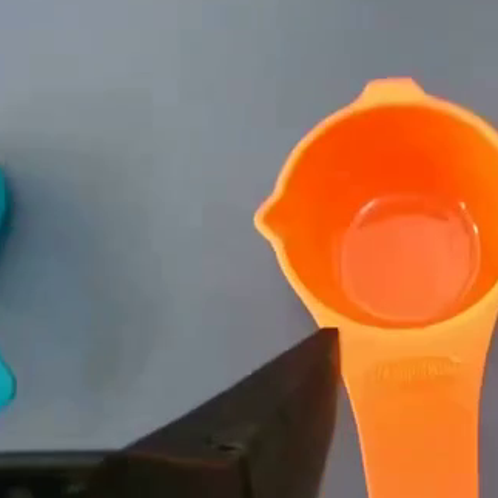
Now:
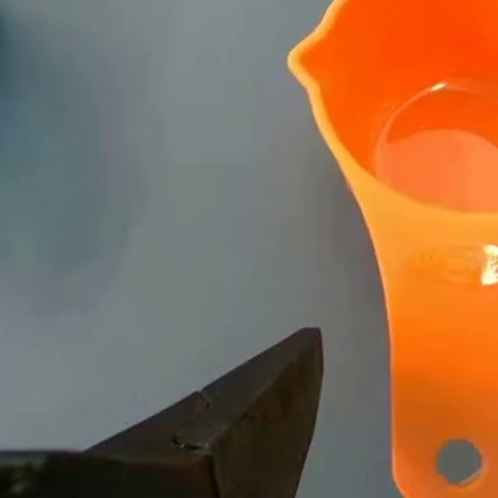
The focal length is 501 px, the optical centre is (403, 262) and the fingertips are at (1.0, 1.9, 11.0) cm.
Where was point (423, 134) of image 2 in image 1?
[376, 253]
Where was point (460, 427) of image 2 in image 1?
out of view
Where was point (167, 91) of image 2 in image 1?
[160, 233]
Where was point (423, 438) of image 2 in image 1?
out of view
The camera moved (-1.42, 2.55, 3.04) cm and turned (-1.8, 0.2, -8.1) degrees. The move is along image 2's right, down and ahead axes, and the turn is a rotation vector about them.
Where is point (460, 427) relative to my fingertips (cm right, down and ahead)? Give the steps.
Match in image 1: out of view, so can't triangulate
Depth by eye ~ 10.2 cm
Right of the camera = (x - centre x) * depth / focal length = (460 - 403) * 10.2 / 501 = 1.2 cm
Down from the camera = (y - centre y) * depth / focal length = (427 - 262) * 10.2 / 501 = 3.4 cm
Offset = (right, down, depth) - fingertips = (1.2, 3.4, 10.2) - (1.0, 1.9, 11.0) = (0.2, 1.5, -0.8) cm
Between the fingers? maybe
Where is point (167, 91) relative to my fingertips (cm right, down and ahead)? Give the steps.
Match in image 1: (160, 233)
Lens distortion: small
Corrected for the turn = (160, 233) rotated by (1.8, -0.2, 8.1) degrees = (165, 183)
Disparity in y = 183 - 91 = 92 px
Pixels from centre = 183 - 262 = -79 px
Depth = (focal length * move down - pixels from centre * move ahead) / disparity = (501 * 2.55 - (-79) * 3.04) / 92 = (1277.55 - (-240.16)) / 92 = 1517.71 / 92 = 16.5 cm
Right of the camera = (x - centre x) * depth / focal length = (167 - 403) * 16.5 / 501 = -7.8 cm
Down from the camera = (y - centre y) * depth / focal length = (91 - 262) * 16.5 / 501 = -5.6 cm
Offset = (right, down, depth) - fingertips = (-7.8, -5.6, 16.5) - (1.0, 1.9, 11.0) = (-8.8, -7.5, 5.5) cm
Between the fingers? no
